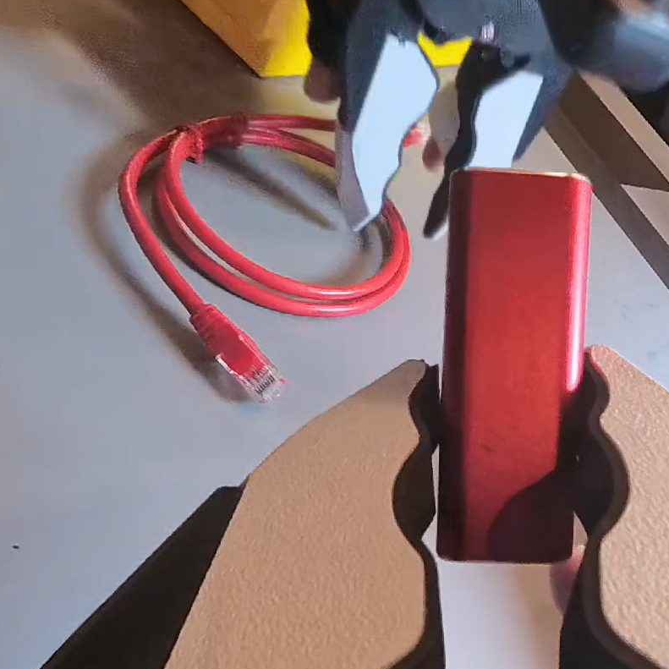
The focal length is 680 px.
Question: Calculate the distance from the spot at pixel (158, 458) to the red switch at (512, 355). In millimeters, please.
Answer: 151

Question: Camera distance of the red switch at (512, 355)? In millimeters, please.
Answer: 107

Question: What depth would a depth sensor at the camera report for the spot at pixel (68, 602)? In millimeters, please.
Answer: 193

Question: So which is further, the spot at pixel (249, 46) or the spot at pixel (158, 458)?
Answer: spot at pixel (249, 46)

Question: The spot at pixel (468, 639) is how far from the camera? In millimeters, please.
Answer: 216

